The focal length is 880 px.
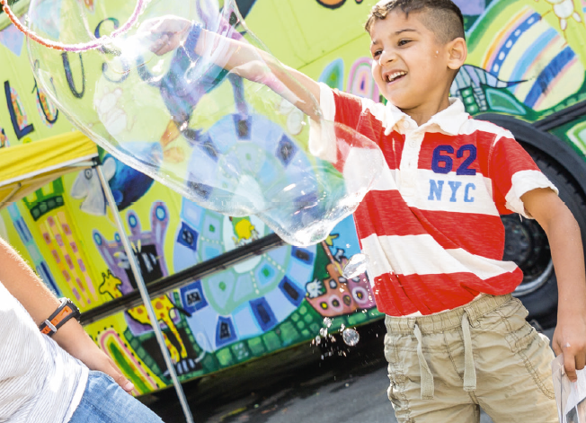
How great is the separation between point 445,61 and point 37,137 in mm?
5419

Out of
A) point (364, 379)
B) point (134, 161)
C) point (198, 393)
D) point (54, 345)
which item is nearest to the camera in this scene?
point (54, 345)

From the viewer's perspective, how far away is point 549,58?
5060 mm

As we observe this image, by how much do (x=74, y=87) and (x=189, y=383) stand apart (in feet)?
25.4

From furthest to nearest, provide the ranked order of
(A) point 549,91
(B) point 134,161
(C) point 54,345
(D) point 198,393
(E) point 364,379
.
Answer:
(D) point 198,393 → (E) point 364,379 → (A) point 549,91 → (B) point 134,161 → (C) point 54,345

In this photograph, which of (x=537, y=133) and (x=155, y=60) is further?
(x=537, y=133)

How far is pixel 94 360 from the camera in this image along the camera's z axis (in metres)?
2.17

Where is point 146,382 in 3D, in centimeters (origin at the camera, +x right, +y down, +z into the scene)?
(-123, 144, 750)

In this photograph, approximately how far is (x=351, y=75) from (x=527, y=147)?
1209 millimetres

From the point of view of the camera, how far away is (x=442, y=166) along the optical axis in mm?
2391

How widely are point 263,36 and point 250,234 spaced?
139 centimetres

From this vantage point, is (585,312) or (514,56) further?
(514,56)

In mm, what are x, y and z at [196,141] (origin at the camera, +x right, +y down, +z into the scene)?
(-259, -189, 2423)

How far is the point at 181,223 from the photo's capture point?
22.1 feet

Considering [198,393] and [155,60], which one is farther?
[198,393]

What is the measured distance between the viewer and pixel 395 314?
236 centimetres

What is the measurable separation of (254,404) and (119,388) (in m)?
5.12

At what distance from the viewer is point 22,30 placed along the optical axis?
2.11 metres

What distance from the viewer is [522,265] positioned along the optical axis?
5498 mm

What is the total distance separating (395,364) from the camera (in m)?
2.34

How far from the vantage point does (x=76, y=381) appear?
1.98 m

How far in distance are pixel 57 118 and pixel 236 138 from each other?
5.04 metres

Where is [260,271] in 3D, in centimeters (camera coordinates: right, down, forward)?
(-23, 43, 634)
